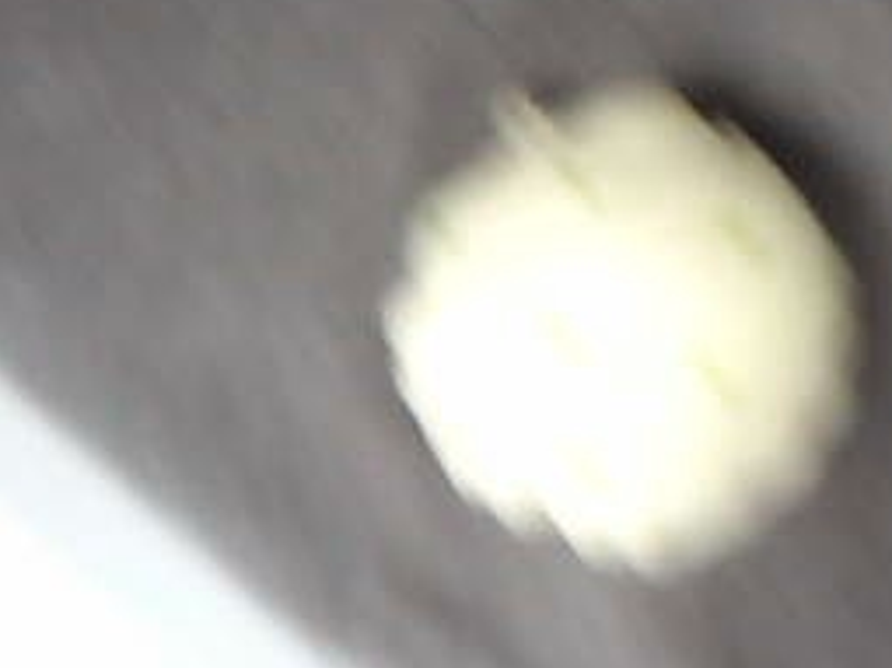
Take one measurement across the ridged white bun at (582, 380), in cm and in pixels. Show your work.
Real size ~ 5.7 cm
Edges: (476, 503), (771, 166)
Apparent size = sqrt((771 - 476)**2 + (503 - 166)**2) = 448 px
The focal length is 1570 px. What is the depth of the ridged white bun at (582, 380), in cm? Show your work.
Distance = focal length * real size / apparent size = 1570 * 5.7 / 448 = 20.0 cm
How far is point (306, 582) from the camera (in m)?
0.23
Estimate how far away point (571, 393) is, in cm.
19.2
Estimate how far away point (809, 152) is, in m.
0.21
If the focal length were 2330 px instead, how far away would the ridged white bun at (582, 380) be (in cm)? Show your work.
Distance = focal length * real size / apparent size = 2330 * 5.7 / 448 = 29.6 cm
